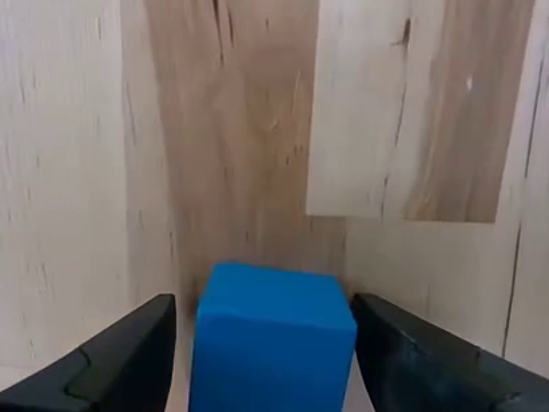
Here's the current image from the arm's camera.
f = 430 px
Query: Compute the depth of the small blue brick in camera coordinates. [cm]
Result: 8.3 cm
